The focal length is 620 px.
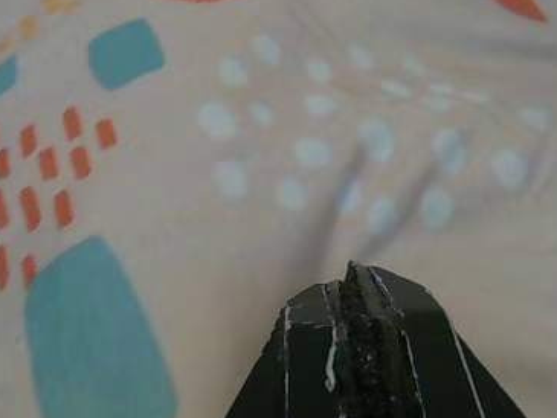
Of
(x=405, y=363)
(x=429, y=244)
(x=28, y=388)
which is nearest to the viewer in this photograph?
(x=405, y=363)

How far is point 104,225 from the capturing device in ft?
0.348

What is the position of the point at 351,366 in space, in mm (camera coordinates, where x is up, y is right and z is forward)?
(-19, 9, 77)

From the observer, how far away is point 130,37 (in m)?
0.131

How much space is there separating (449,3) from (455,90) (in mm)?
28

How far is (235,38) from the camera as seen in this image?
4.97 inches

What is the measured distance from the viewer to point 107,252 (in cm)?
10.3

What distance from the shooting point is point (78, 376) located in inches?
3.69

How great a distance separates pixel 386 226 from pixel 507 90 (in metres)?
0.040

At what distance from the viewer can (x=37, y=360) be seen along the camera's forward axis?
0.324 ft

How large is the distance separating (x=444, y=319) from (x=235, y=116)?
0.057m

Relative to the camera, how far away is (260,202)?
0.362 feet

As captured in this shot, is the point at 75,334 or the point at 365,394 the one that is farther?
the point at 75,334

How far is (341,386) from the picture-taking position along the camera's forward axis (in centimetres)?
7.3

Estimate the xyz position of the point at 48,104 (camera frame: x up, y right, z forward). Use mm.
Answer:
(21, -46, 128)

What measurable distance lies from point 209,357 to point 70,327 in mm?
23

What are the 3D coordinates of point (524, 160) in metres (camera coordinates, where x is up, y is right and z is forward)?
(0.009, 0.045, 0.116)

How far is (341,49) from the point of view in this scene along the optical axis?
133 millimetres

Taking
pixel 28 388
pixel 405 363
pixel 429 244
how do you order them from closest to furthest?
1. pixel 405 363
2. pixel 28 388
3. pixel 429 244

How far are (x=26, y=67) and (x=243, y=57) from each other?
0.048 meters

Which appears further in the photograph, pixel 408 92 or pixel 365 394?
pixel 408 92
